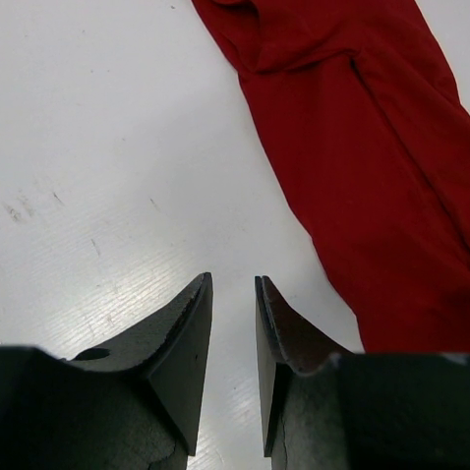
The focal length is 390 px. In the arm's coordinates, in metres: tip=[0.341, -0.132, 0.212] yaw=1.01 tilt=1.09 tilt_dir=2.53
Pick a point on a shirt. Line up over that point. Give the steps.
Shirt: at (396, 195)
Spot straight below the gripper: (220, 302)
Error right in the picture ~ 0.163 m
Error up in the picture ~ 0.102 m
Picture right, in the arm's axes = (cos(yaw), sin(yaw)) = (cos(1.01), sin(1.01)) = (0.532, 0.847)
Picture up, in the arm's axes = (-sin(yaw), cos(yaw)) = (-0.847, 0.532)
Move = error right * picture right + error up * picture up = 0.163 * (0.532, 0.847) + 0.102 * (-0.847, 0.532) = (0.000, 0.192) m
Target = tip + move = (0.341, -0.132) + (0.000, 0.192) = (0.341, 0.060) m
Length of the move = sqrt(0.000**2 + 0.192**2) = 0.192 m
Lined up before moving (within 0.02 m)? 0.192 >= 0.02, so no
